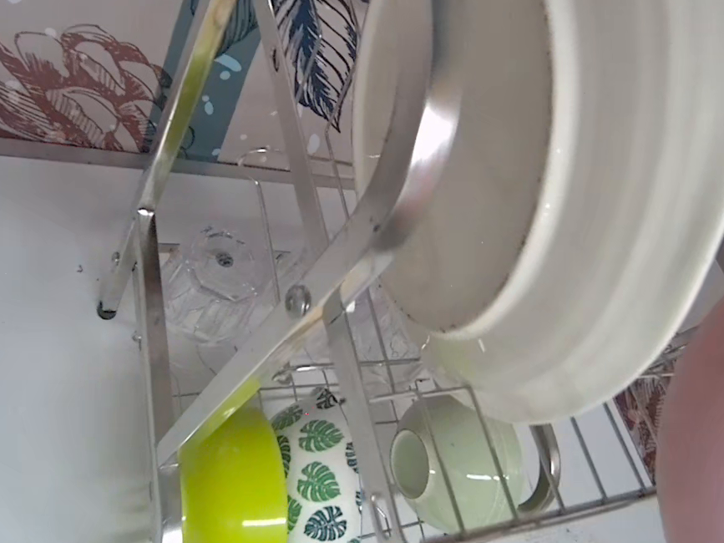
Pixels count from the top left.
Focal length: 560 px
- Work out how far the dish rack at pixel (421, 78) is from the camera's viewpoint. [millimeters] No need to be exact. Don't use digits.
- One hundred thirty-six millimetres.
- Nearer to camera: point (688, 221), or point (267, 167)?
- Point (688, 221).
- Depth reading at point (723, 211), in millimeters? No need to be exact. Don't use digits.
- One hundred twenty-six millimetres.
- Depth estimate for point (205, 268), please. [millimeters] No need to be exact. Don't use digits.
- Three hundred eighty-three millimetres.
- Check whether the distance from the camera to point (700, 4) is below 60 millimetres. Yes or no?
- No.
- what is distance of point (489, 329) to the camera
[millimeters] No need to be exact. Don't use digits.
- One hundred seventy-eight millimetres.
